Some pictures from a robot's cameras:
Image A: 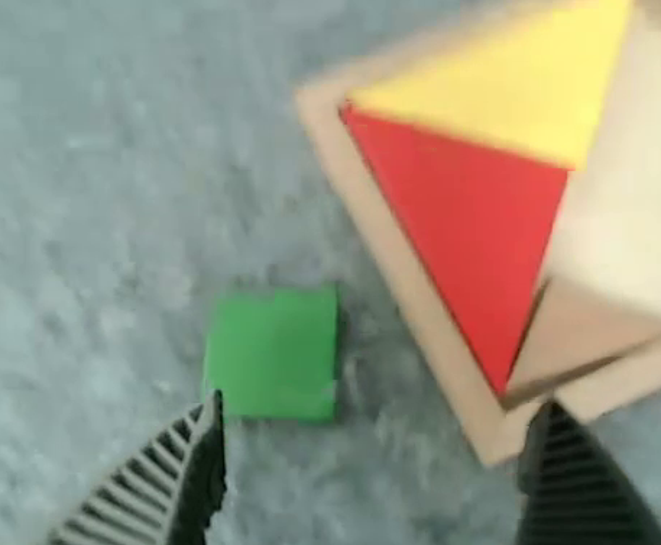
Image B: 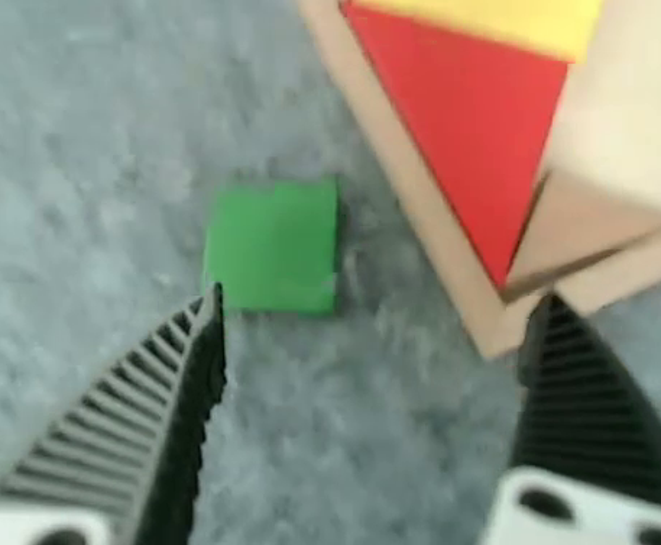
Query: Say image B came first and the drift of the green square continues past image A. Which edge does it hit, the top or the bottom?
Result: the bottom
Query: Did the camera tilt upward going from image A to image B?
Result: no
